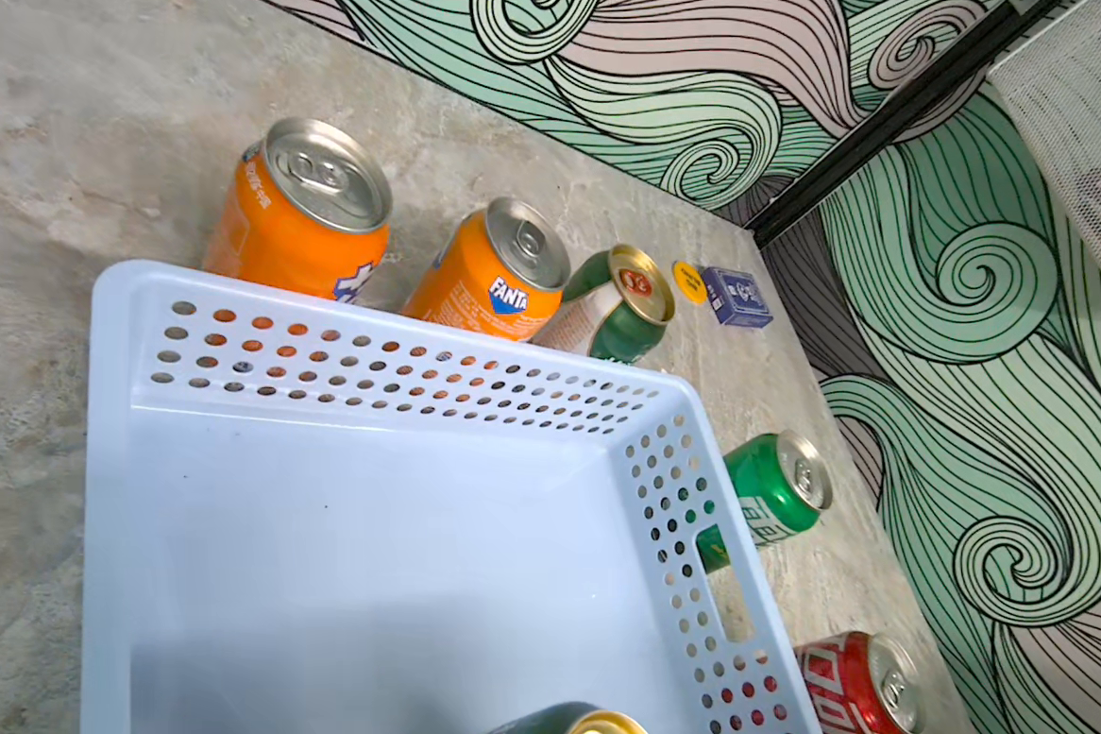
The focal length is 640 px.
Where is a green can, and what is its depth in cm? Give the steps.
Position in the image: (614, 315)
Endpoints: (587, 354), (649, 257)
Size in the image = sqrt((649 - 587)**2 + (354 - 257)**2) = 115 px
True size ~ 7.0 cm
Depth = focal length * true size / size in the image = 640 * 7.0 / 115 = 39.0 cm
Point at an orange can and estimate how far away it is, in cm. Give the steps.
Position in the image: (305, 220)
Endpoints: (285, 288), (334, 128)
Size in the image = sqrt((334 - 285)**2 + (288 - 128)**2) = 167 px
True size ~ 6.7 cm
Depth = focal length * true size / size in the image = 640 * 6.7 / 167 = 25.7 cm
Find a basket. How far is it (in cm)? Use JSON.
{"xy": [399, 512], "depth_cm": 34.2}
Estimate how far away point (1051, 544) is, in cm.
66.7
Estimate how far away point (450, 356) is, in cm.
32.2
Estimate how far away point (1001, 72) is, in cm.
63.4
